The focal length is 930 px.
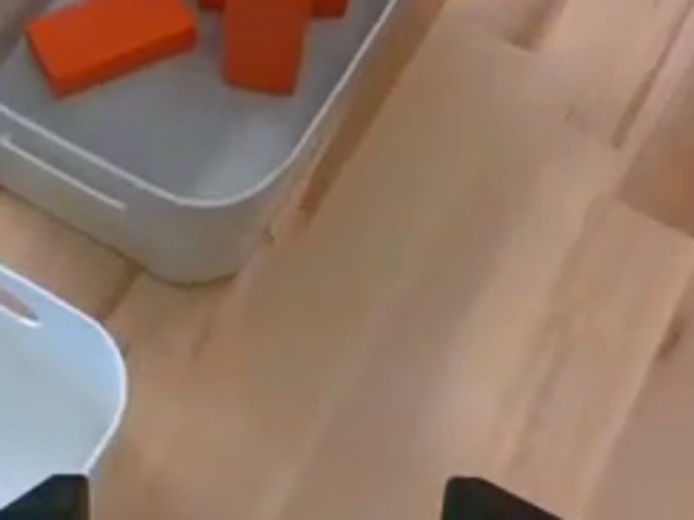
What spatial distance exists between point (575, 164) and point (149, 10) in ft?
0.578

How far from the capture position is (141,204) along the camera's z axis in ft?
0.898

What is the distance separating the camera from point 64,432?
0.304 m

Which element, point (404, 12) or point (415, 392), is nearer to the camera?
point (415, 392)

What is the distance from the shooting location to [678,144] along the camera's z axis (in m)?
0.396

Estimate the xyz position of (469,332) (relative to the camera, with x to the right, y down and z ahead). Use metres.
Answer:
(0.043, 0.027, 0.347)

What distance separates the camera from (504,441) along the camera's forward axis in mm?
333

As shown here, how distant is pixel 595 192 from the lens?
1.250 ft

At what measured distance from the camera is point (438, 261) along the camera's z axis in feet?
1.173

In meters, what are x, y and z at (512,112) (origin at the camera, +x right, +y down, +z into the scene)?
(0.063, -0.057, 0.390)

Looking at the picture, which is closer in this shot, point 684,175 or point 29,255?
point 29,255

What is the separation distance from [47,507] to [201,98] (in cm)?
29.2

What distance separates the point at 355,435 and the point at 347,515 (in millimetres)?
28

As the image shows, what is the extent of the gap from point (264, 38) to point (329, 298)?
3.83 inches

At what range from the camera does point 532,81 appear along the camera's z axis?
1.305 ft

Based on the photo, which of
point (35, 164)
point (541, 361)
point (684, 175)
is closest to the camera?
point (35, 164)

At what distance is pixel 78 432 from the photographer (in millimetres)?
304
